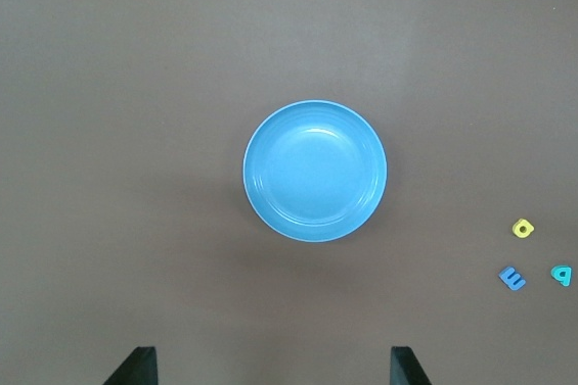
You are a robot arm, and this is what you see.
The real width of the blue plate is roughly 0.195 m.
